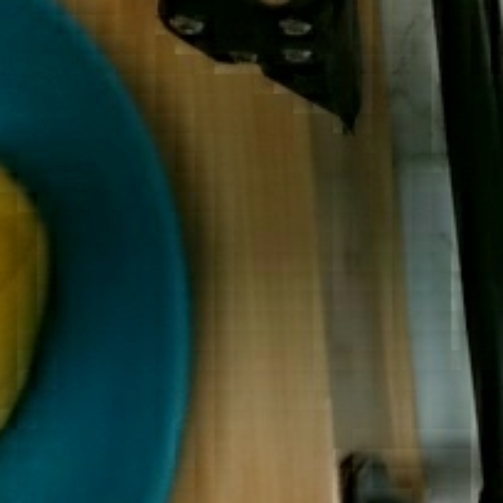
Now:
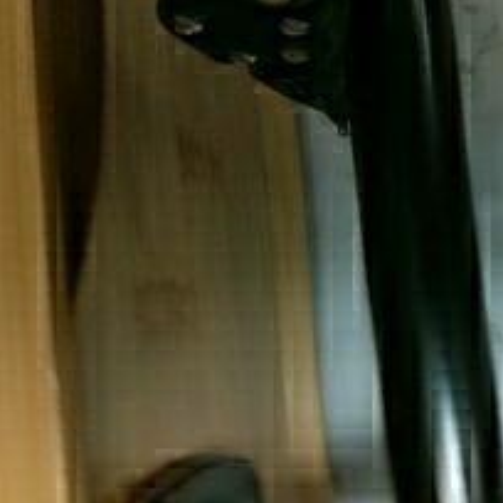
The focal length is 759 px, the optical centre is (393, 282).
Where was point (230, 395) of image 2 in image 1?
[370, 412]
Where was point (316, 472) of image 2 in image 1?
[410, 467]
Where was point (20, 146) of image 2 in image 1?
[305, 275]
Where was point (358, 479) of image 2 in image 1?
[437, 474]
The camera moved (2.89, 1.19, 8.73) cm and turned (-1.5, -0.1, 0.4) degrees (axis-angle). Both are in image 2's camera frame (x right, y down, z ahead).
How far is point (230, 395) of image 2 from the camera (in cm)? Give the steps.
Match in image 1: (370, 412)
Lens distortion: small
Corrected for the turn = (370, 412) rotated by (1.5, 0.1, -0.4) degrees = (372, 392)
Parallax in x = 372 - 230 = 142 px
Pixels from centre = 372 - 393 = -21 px
Depth = (focal length × move right - pixels from centre × move ahead) / parallax = (759 × 2.89 - (-21) × 8.73) / 142 = (2193.51 - (-183.33)) / 142 = 2376.84 / 142 = 16.7 cm
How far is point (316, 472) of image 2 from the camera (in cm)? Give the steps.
Match in image 1: (410, 467)
Lens distortion: small
Corrected for the turn = (410, 467) rotated by (1.5, 0.1, -0.4) degrees = (412, 446)
Parallax in x = 412 - 316 = 96 px
Pixels from centre = 412 - 393 = 19 px
Depth = (focal length × move right - pixels from centre × move ahead) / parallax = (759 × 2.89 - 19 × 8.73) / 96 = (2193.51 - 165.87) / 96 = 2027.64 / 96 = 21.1 cm
